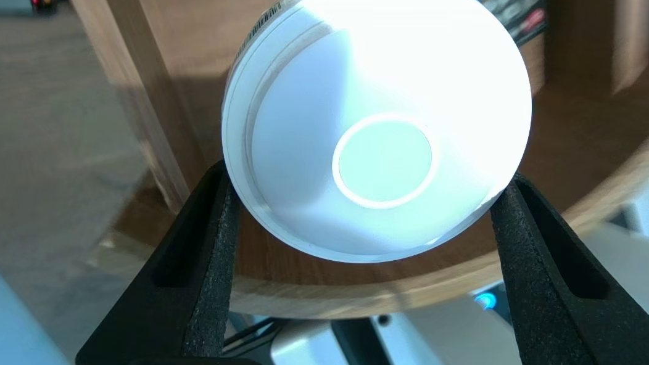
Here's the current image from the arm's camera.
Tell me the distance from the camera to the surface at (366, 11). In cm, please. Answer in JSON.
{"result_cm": 8.3}
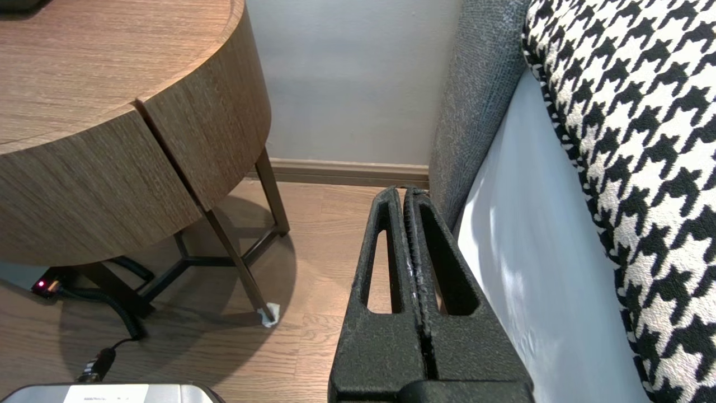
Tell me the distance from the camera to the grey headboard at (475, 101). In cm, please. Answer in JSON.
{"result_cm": 36.4}
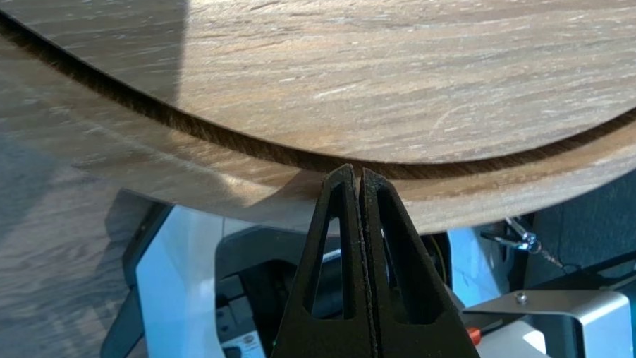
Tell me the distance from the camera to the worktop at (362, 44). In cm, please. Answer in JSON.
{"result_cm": 12.3}
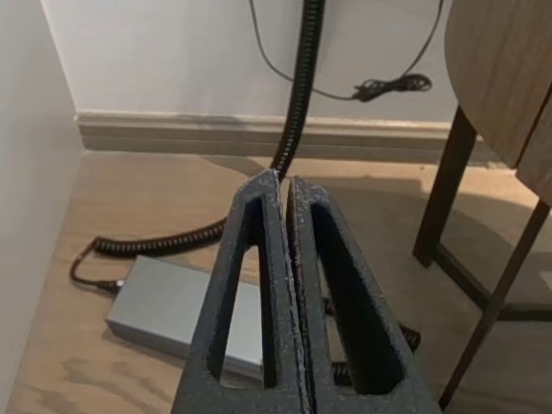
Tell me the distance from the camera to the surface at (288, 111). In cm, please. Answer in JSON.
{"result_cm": 84.5}
